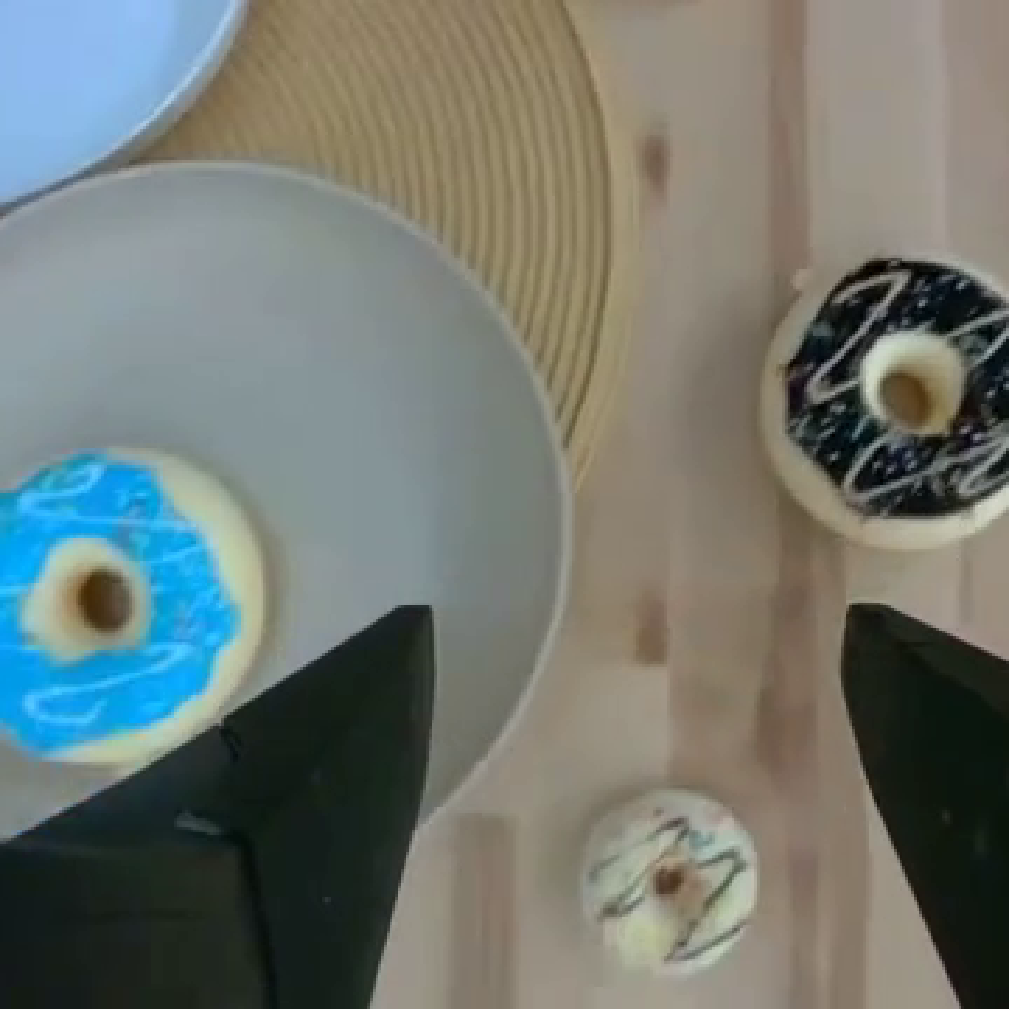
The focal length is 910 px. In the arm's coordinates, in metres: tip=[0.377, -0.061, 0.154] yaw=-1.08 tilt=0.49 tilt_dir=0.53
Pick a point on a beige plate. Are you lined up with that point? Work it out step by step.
Beige plate: pixel (393, 365)
Where the gripper would land: (621, 640)
Offset right in the image: about -0.066 m
Offset up in the image: about 0.078 m
Image right, in the arm's axes = (cos(yaw), sin(yaw)) = (cos(-1.08), sin(-1.08)) = (0.471, -0.882)
Image up, in the arm's axes = (-sin(yaw), cos(yaw)) = (0.882, 0.471)
Move = offset right * image right + offset up * image up = -0.066 * (0.471, -0.882) + 0.078 * (0.882, 0.471) = (0.038, 0.095) m
Goal = tip + move = (0.377, -0.061) + (0.038, 0.095) = (0.415, 0.034) m
Length of the move = sqrt(0.038^2 + 0.095^2) = 0.102 m
Lined up (within 0.02 m)? 0.102 >= 0.02, so no
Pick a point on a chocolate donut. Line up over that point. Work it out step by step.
Chocolate donut: pixel (909, 390)
Where the gripper would land: (621, 640)
Offset right in the image: about 0.082 m
Offset up in the image: about 0.072 m
Image right, in the arm's axes = (cos(yaw), sin(yaw)) = (cos(-1.08), sin(-1.08)) = (0.471, -0.882)
Image up, in the arm's axes = (-sin(yaw), cos(yaw)) = (0.882, 0.471)
Move = offset right * image right + offset up * image up = 0.082 * (0.471, -0.882) + 0.072 * (0.882, 0.471) = (0.102, -0.038) m
Goal = tip + move = (0.377, -0.061) + (0.102, -0.038) = (0.479, -0.099) m
Length of the move = sqrt(0.102^2 + (-0.038)^2) = 0.109 m
Lined up before the move (within 0.02 m)? 0.109 >= 0.02, so no
